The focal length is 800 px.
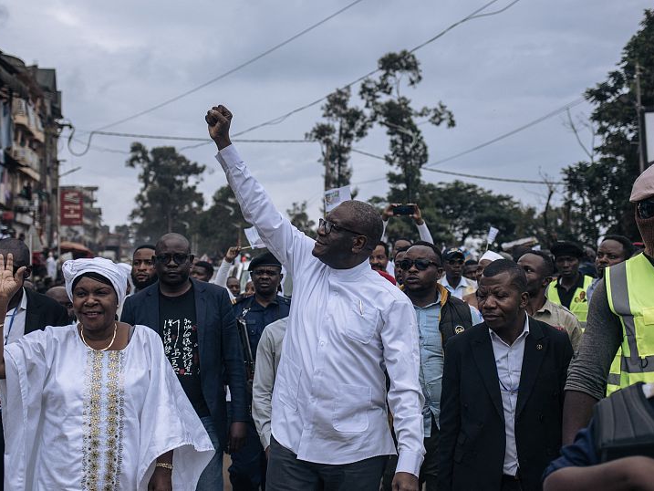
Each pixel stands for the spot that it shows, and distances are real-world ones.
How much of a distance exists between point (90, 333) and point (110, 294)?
22 cm

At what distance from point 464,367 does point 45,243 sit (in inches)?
1957

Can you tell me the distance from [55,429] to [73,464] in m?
0.19

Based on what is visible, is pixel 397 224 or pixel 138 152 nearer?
pixel 397 224

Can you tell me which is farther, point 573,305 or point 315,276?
point 573,305

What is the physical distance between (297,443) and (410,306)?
895 millimetres

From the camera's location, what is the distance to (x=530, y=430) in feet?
13.7

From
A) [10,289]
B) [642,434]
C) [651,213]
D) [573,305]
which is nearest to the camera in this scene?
[642,434]

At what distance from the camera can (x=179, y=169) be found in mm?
76334

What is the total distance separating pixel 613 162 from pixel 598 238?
356cm

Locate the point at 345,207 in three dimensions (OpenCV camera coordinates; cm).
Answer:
(10, -20, 428)

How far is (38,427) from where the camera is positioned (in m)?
3.94

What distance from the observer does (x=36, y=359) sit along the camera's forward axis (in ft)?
12.9

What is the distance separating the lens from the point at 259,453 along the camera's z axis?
6.25m

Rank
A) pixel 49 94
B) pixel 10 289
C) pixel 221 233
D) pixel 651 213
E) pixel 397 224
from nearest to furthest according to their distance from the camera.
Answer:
pixel 651 213
pixel 10 289
pixel 397 224
pixel 49 94
pixel 221 233

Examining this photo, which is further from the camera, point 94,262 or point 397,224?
point 397,224

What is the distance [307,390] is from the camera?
3.98 meters

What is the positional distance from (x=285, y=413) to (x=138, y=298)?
6.49 feet

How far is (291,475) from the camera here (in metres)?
3.98

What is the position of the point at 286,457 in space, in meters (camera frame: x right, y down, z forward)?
(-0.20, 1.06, 4.01)

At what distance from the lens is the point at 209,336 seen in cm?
550

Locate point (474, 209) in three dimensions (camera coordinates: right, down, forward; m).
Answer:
(10.52, -2.56, 56.92)

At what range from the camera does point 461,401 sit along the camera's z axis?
4.37m
